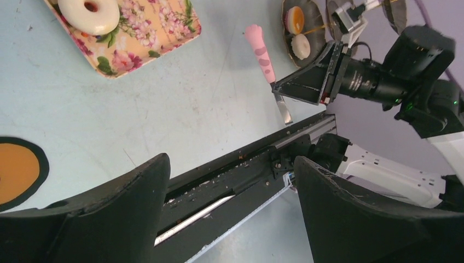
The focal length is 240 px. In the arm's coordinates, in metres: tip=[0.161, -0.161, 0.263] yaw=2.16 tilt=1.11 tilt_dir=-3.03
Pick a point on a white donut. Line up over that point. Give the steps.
White donut: pixel (96, 23)
Going straight down, the gripper lands at: (108, 149)
Offset right in the image ≈ -0.029 m
Offset up in the image ≈ 0.164 m
Image right, in the arm's axes = (cos(yaw), sin(yaw)) = (cos(2.16), sin(2.16)) = (-0.556, 0.831)
Image up, in the arm's axes = (-sin(yaw), cos(yaw)) = (-0.831, -0.556)
Move = offset right × image right + offset up × image up = -0.029 × (-0.556, 0.831) + 0.164 × (-0.831, -0.556) = (-0.120, -0.115) m
New position = tip + move = (0.161, -0.161) + (-0.120, -0.115) = (0.041, -0.276) m
Distance to move = √((-0.120)² + (-0.115)²) = 0.166 m
Lined up before the move (within 0.02 m)? 0.166 ≥ 0.02, so no
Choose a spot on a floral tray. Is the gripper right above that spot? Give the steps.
Floral tray: pixel (158, 26)
Going straight down, the gripper lands at: (108, 149)
Offset right in the image ≈ 0.072 m
Offset up in the image ≈ 0.205 m
Image right, in the arm's axes = (cos(yaw), sin(yaw)) = (cos(2.16), sin(2.16)) = (-0.556, 0.831)
Image up, in the arm's axes = (-sin(yaw), cos(yaw)) = (-0.831, -0.556)
Move = offset right × image right + offset up × image up = 0.072 × (-0.556, 0.831) + 0.205 × (-0.831, -0.556) = (-0.210, -0.054) m
New position = tip + move = (0.161, -0.161) + (-0.210, -0.054) = (-0.049, -0.215) m
Distance to move = √((-0.210)² + (-0.054)²) = 0.217 m
Lined up (within 0.02 m)? 0.217 ≥ 0.02, so no
